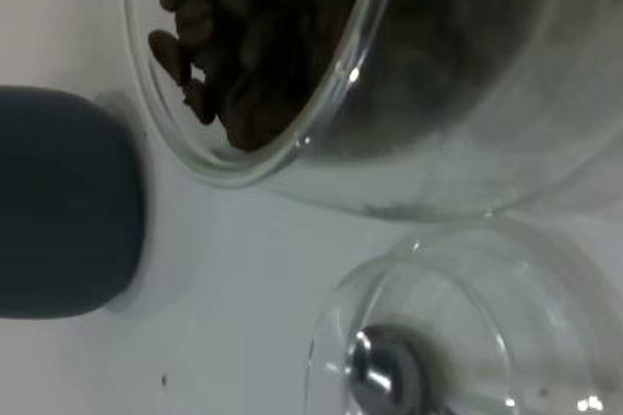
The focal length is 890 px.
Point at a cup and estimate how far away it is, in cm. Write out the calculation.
Position in the image: (6, 206)
Edge pixels: (3, 317), (9, 87)
Apparent span = √((9 - 3)² + (317 - 87)²) = 230 px
True span ≈ 8.7 cm
Depth = focal length · true span / apparent span = 890 · 8.7 / 230 = 33.7 cm
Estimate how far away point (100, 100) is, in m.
0.388
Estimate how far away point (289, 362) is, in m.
0.280
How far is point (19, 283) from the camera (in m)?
0.333
